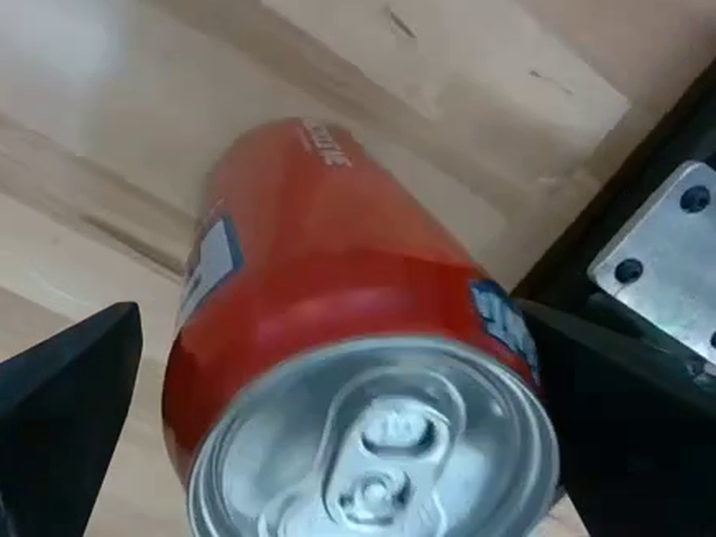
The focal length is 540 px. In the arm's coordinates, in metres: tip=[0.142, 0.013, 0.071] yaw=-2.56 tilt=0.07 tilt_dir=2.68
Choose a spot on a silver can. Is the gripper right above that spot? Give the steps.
Silver can: at (386, 439)
Where the gripper would land: (333, 331)
Gap right in the image ≈ 0.004 m
Gap up in the image ≈ 0.004 m
Image right, in the arm's axes = (cos(yaw), sin(yaw)) = (cos(-2.56), sin(-2.56)) = (-0.836, -0.549)
Image up, in the arm's axes = (-sin(yaw), cos(yaw)) = (0.549, -0.836)
Move = gap right · image right + gap up · image up = 0.004 · (-0.836, -0.549) + 0.004 · (0.549, -0.836) = (-0.001, -0.006) m
Target = tip + move = (0.142, 0.013) + (-0.001, -0.006) = (0.141, 0.007) m
Distance to move = √((-0.001)² + (-0.006)²) = 0.006 m
Lined up (within 0.02 m)? 0.006 < 0.02, so yes
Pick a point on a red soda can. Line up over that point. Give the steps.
Red soda can: at (357, 421)
Where the gripper would land: (333, 331)
Gap right in the image ≈ -0.002 m
Gap up in the image ≈ 0.008 m, after correcting for the viewing angle (in raw pixels, the point is below the landing spot)
Image right, in the arm's axes = (cos(yaw), sin(yaw)) = (cos(-2.56), sin(-2.56)) = (-0.836, -0.549)
Image up, in the arm's axes = (-sin(yaw), cos(yaw)) = (0.549, -0.836)
Move = gap right · image right + gap up · image up = -0.002 · (-0.836, -0.549) + 0.008 · (0.549, -0.836) = (0.006, -0.006) m
Target = tip + move = (0.142, 0.013) + (0.006, -0.006) = (0.148, 0.007) m
Distance to move = √(0.006² + (-0.006)²) = 0.008 m
Lined up already (within 0.02 m)? 0.008 < 0.02, so yes
